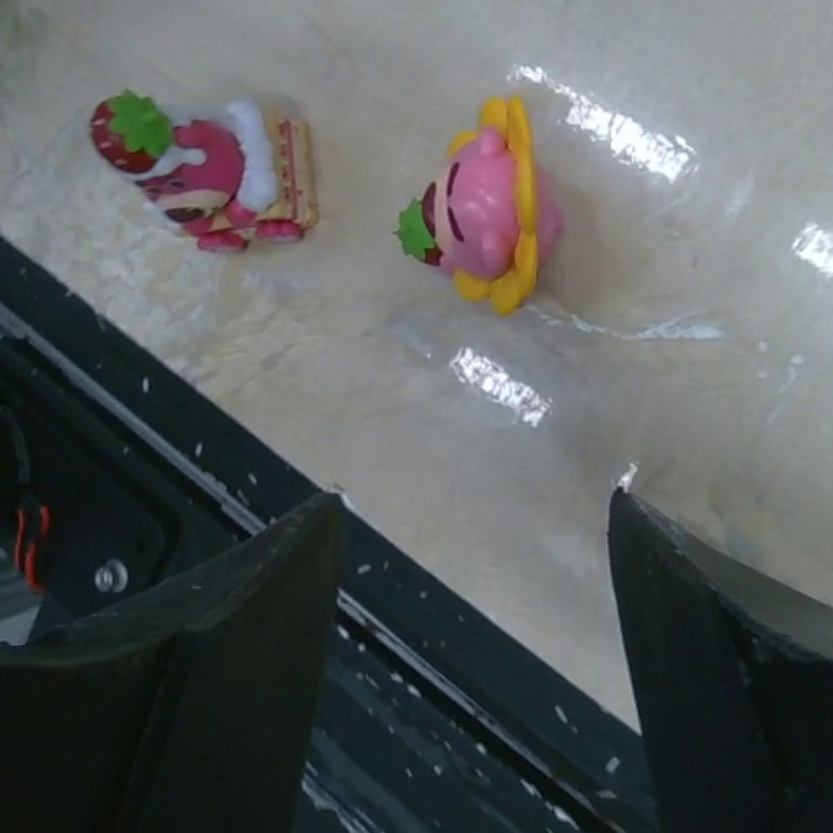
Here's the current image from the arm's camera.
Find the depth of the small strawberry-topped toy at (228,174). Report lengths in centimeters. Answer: It's about 22 cm away.
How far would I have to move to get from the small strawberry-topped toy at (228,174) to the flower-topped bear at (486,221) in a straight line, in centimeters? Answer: ~10 cm
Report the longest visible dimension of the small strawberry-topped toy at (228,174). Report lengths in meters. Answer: It measures roughly 0.07 m.
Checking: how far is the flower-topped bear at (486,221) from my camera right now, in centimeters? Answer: Roughly 17 cm from the viewpoint.
